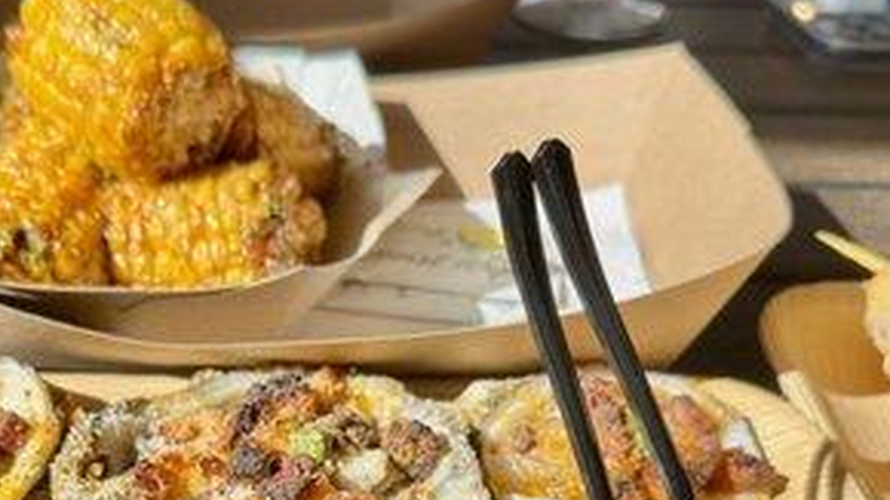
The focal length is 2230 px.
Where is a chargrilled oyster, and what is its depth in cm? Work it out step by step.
Location: (277, 476)
Endpoints: (53, 470), (483, 486)
Span in pixels = sqrt((483 - 53)**2 + (486 - 470)**2) = 430 px
Actual span ~ 8.4 cm
Depth = focal length * actual span / span in pixels = 2230 * 8.4 / 430 = 43.6 cm
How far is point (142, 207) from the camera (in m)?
0.517
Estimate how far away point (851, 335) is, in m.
0.513
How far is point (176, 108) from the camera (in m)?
0.513
